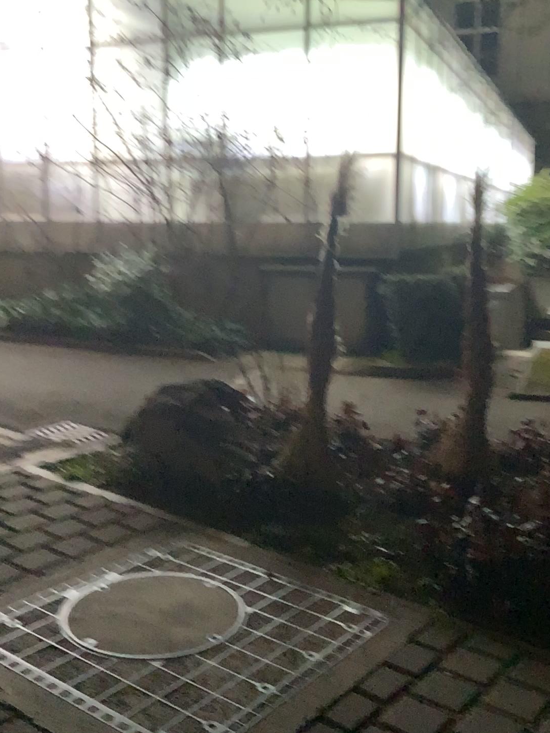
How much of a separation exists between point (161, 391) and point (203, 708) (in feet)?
7.83

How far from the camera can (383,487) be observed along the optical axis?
167 inches

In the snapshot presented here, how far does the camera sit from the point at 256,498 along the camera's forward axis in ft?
13.8

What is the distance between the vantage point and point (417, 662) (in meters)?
2.81

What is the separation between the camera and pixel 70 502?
13.6 feet

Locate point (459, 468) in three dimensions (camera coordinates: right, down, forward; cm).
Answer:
(98, 54, 433)

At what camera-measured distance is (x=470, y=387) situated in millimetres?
4341

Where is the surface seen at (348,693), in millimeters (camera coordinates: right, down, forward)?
(236, 1043, 2618)

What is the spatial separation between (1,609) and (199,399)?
1.75 metres

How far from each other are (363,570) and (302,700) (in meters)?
1.02

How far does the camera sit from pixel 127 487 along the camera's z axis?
4.30 m

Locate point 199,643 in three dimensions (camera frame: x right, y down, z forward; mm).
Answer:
(-260, 963, 2855)

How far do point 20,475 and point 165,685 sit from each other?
217 cm

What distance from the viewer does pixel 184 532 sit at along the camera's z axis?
3855 mm

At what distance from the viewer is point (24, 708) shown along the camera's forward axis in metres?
2.46

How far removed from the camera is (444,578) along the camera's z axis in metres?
3.29
